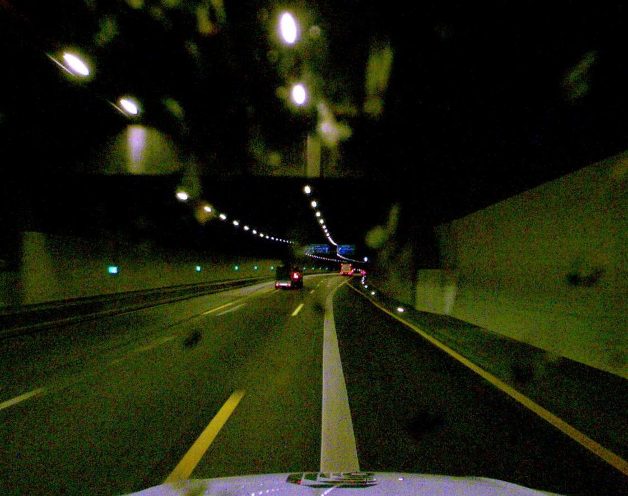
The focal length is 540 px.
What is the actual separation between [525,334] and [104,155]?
17333 mm

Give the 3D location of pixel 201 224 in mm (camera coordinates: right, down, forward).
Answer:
(-9344, -1899, 45338)

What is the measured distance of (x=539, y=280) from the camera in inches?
414

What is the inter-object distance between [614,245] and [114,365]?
7.85 metres

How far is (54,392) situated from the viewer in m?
6.76

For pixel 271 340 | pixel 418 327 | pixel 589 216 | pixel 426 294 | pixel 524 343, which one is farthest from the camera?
pixel 426 294

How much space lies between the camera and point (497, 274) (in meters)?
13.2

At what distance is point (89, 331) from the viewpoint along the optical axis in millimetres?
13804

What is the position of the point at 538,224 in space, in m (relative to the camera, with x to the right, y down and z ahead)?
(4.32, -0.44, 10.42)

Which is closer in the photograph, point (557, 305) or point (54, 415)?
point (54, 415)

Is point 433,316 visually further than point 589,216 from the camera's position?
Yes

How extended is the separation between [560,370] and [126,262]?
96.0 feet

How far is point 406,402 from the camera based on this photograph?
20.0 ft

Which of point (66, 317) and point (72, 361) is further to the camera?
point (66, 317)

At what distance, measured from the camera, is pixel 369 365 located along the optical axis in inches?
330

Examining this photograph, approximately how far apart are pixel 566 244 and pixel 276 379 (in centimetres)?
553

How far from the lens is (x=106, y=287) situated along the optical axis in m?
29.8

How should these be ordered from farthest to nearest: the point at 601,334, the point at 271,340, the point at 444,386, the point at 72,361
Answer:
the point at 271,340 > the point at 72,361 > the point at 601,334 > the point at 444,386

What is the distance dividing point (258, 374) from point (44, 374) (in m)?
3.23

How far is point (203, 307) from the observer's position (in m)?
22.5

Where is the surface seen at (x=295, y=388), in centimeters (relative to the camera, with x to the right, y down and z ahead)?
(-24, 175, 679)

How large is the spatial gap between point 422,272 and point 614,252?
11758mm

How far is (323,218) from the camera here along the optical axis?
38182 mm
